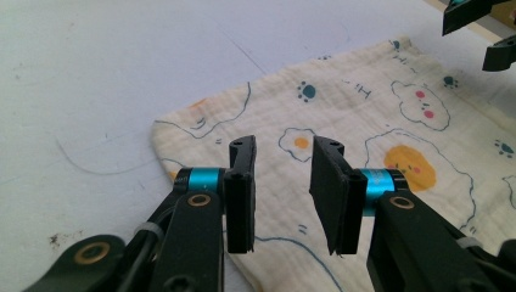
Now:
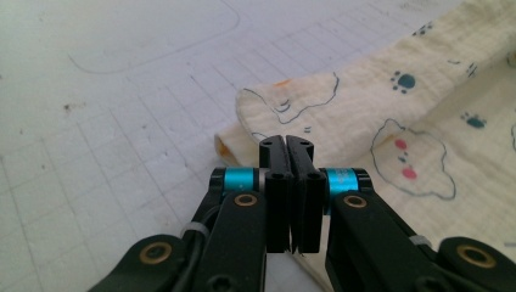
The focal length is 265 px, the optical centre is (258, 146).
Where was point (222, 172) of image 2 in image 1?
on the gripper
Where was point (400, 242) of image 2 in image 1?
on the gripper
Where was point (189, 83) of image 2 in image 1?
hidden
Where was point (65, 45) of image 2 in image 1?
[52, 123]
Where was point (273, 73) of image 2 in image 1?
hidden
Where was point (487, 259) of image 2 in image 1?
on the gripper
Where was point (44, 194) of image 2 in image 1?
out of view
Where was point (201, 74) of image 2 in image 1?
hidden
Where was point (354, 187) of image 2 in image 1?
on the gripper
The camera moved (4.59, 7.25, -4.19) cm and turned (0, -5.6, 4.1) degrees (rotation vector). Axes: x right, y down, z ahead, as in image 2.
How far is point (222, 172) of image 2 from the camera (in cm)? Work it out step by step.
Match in image 1: it moves with the camera, so can't triangulate
Depth ≈ 8.6 cm
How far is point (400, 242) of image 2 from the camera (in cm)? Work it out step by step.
Match in image 1: it moves with the camera, so can't triangulate
Depth ≈ 5.6 cm
